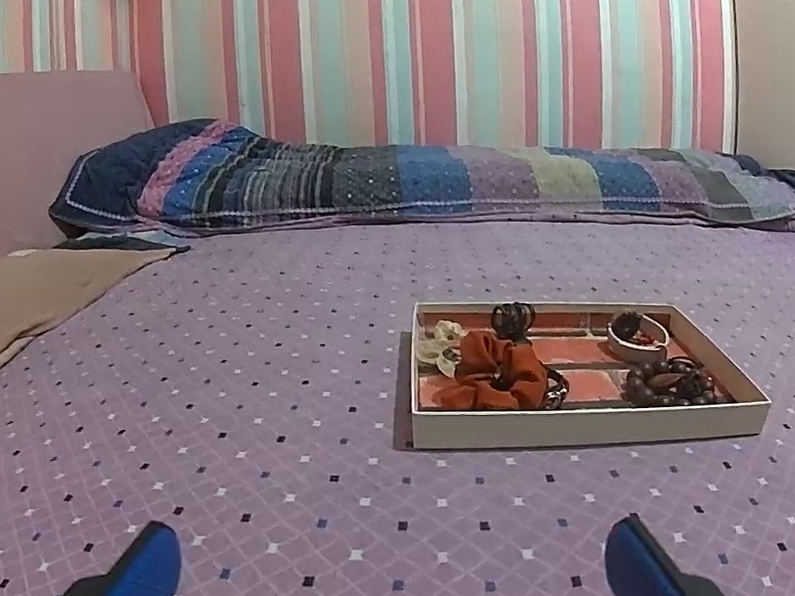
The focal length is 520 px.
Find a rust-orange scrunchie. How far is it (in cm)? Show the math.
Position in the image: (489, 358)
Edge pixels: (456, 369), (546, 370)
Apparent size = sqrt((546 - 456)**2 + (370 - 369)**2) = 90 px
Real size ~ 7.9 cm
Depth = focal length * real size / apparent size = 520 * 7.9 / 90 = 45.6 cm
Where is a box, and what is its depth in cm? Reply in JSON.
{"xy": [578, 328], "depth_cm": 61.1}
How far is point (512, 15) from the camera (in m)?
1.482
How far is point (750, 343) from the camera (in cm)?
56.2
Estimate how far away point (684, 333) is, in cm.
55.9
